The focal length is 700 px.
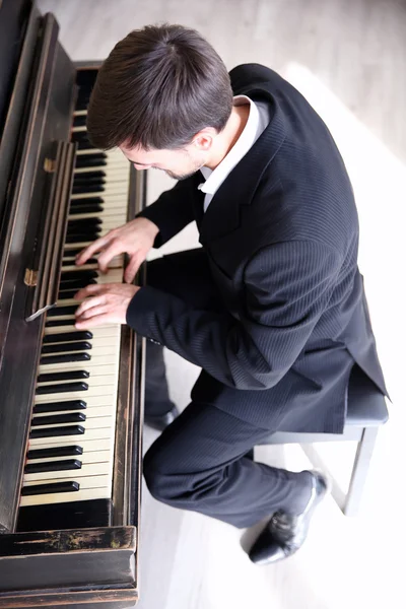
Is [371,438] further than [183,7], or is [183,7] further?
[183,7]

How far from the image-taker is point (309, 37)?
11.3 ft

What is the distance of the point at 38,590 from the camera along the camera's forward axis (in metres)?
1.18

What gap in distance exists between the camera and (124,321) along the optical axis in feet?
4.93

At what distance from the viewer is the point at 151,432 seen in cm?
220

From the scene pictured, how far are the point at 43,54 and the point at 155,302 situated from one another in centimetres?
71

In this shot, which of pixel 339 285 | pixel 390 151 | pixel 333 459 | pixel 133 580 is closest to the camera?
pixel 133 580

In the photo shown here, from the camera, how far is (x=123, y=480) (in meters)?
1.29

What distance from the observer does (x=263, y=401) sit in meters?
1.53

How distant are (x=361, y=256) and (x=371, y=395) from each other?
1.08 m

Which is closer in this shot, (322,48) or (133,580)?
(133,580)

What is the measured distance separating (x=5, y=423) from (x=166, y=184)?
5.86ft

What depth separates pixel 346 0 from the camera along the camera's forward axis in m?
3.63

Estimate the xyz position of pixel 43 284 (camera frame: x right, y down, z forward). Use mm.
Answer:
(-336, -42, 1463)

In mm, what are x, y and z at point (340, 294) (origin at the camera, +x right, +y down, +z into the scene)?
(282, -20, 1430)

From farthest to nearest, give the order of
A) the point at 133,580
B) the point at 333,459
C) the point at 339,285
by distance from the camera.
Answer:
1. the point at 333,459
2. the point at 339,285
3. the point at 133,580

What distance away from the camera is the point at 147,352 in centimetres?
191

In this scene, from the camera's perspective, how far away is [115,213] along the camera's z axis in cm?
179

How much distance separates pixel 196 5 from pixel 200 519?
2.73 meters

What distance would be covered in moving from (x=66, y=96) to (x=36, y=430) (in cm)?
98

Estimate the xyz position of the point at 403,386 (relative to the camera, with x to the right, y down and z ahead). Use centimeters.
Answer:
(65, 26, 224)

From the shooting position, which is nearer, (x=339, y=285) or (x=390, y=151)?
(x=339, y=285)

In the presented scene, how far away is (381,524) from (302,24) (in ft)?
8.34
